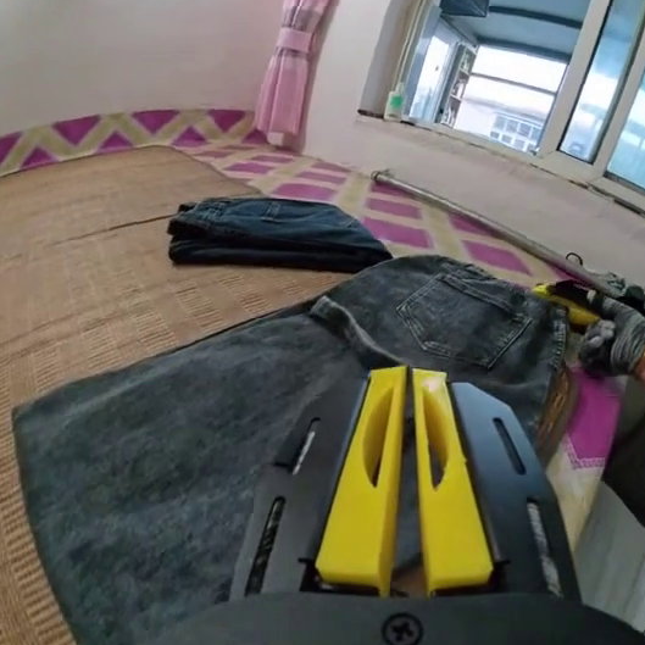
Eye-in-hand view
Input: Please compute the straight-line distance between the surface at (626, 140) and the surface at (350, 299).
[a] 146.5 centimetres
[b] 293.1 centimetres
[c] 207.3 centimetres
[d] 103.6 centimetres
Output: a
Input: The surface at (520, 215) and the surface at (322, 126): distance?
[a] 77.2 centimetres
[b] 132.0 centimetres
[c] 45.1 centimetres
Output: b
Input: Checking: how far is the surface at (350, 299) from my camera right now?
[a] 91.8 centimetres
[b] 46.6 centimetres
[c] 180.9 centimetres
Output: b
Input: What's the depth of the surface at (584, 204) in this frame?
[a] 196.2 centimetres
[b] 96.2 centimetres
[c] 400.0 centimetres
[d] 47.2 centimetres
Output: b
